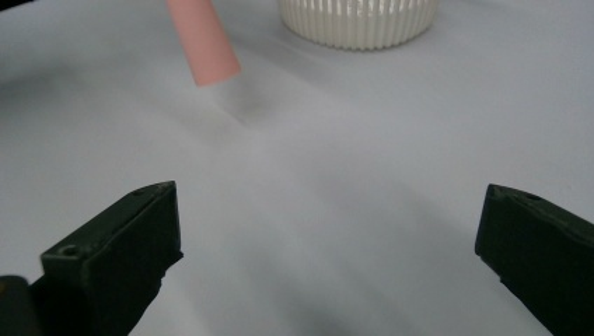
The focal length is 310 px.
Guess how far the white table at (336, 182) is from the lens. (Unit: cm) Leave out the unit. 17.3
How far away from the viewer does the ribbed white basket at (357, 21) sit (cm)? Leave out the unit. 23.2
How far from pixel (549, 123) is the white table at (336, 182) (cm)? Leave out the unit. 13.4
Which lies at the greater depth: pixel (436, 168) or pixel (544, 206)? pixel (436, 168)
camera distance: the pink handle at (205, 44) less than pixel (512, 231)? No.
Estimate how far the ribbed white basket at (357, 21) lies from the pink handle at (205, 44) in the physical scene. (Unit: cm) Leave out the unit. 12.4
